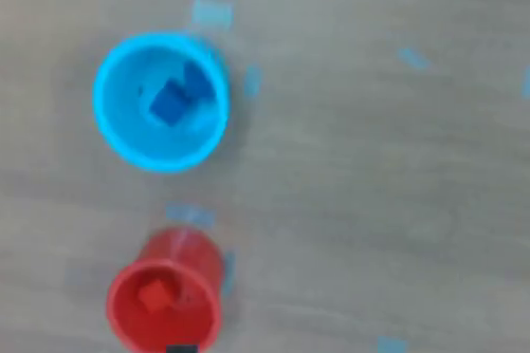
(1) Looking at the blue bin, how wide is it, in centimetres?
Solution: 10.1
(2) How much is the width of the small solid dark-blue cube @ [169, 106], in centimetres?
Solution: 2.6
